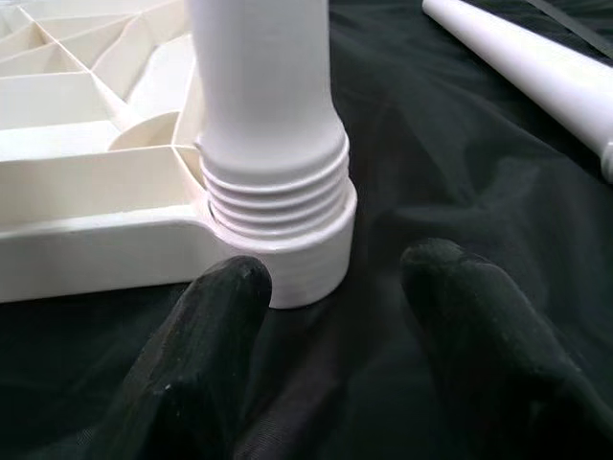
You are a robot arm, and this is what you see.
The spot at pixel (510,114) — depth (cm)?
23.1 centimetres
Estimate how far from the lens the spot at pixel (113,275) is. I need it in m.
0.132 metres
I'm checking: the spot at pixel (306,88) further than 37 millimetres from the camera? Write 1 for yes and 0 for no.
1
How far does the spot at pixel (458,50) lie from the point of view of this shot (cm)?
32.2 centimetres
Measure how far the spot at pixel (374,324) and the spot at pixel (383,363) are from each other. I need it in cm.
1.4 centimetres
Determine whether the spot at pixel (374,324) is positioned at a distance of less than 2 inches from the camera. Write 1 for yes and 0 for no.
0
